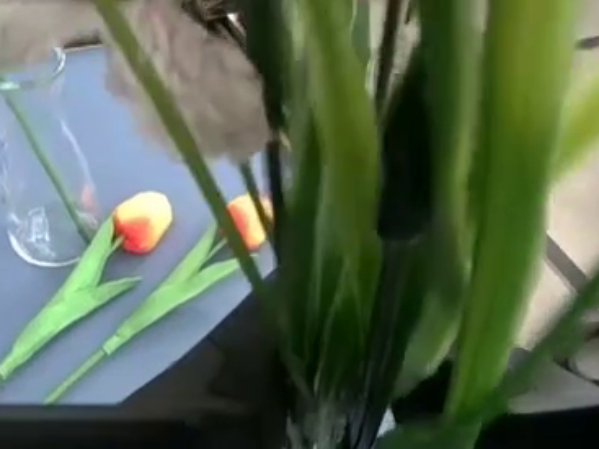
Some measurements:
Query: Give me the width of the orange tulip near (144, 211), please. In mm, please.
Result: 39 millimetres.
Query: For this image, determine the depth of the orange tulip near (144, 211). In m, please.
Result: 0.345 metres.
